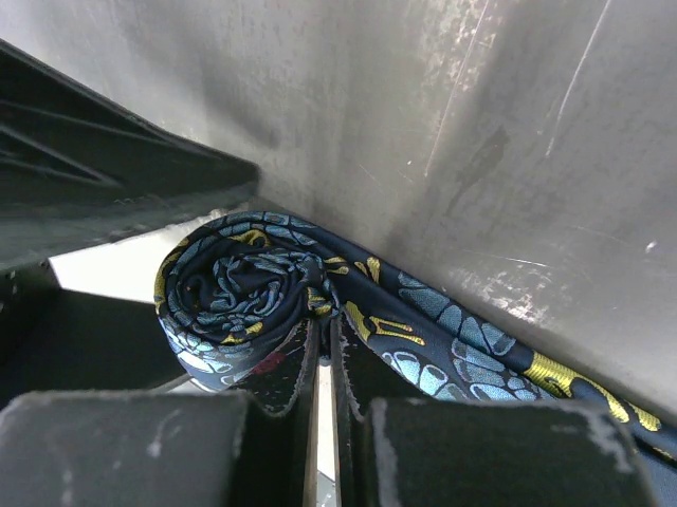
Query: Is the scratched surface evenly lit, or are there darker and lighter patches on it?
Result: It is unevenly lit, with soft darker shadows and lighter patches.
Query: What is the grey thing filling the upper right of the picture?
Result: A scratched, metallic-looking surface
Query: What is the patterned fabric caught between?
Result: The gripper's dark fingers
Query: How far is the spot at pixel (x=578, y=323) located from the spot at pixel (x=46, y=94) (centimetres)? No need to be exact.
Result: 15
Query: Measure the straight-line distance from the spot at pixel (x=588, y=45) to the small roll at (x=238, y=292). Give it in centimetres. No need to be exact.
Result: 10
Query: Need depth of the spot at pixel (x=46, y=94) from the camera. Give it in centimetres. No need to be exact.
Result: 10
